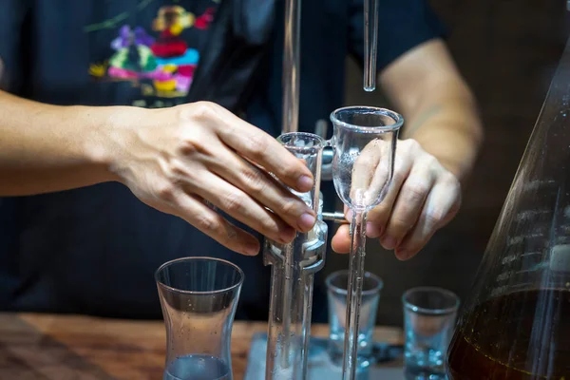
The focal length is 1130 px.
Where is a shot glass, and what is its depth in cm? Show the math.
Position in the image: (340, 315)
Edge pixels: (348, 271), (358, 368)
Size in the image = sqrt((358 - 348)^2 + (368 - 271)^2) = 98 px
Physical size ≈ 7.6 cm
Distance from the camera = focal length * physical size / size in the image = 1130 * 7.6 / 98 = 87.6 cm
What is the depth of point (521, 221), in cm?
68.0
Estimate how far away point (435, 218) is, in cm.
75.5
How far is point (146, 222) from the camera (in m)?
1.076
